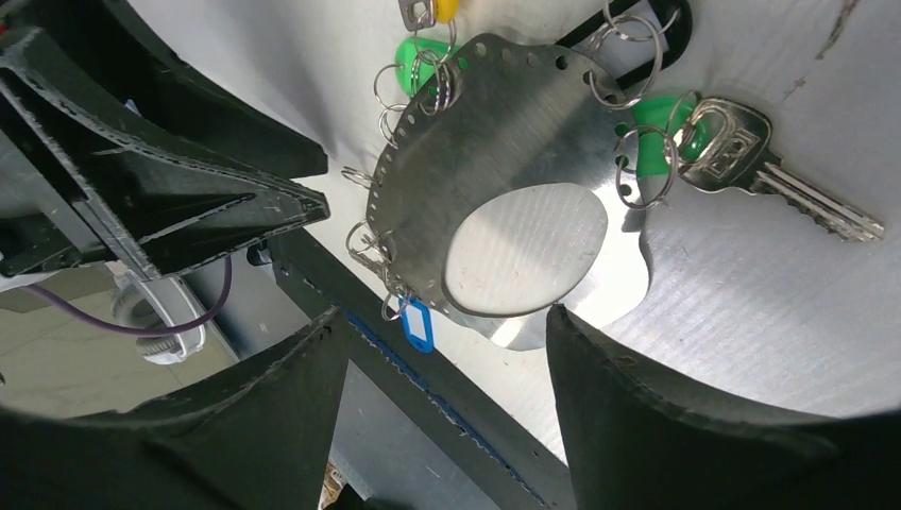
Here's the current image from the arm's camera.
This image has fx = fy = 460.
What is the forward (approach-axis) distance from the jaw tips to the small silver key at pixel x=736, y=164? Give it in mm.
15 mm from the fingertips.

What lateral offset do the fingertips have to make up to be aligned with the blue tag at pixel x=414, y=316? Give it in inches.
Should be 0.8 in left.

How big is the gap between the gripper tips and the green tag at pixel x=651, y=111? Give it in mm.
I'd put it at 86 mm.

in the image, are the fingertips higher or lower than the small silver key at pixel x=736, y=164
The fingertips are lower in the image.

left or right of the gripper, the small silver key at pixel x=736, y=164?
From what I can see, right.

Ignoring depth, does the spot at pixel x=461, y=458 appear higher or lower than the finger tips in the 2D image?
In the 2D image, the spot at pixel x=461, y=458 appears lower than the finger tips.

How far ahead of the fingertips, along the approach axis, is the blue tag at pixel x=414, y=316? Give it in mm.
The blue tag at pixel x=414, y=316: 72 mm.

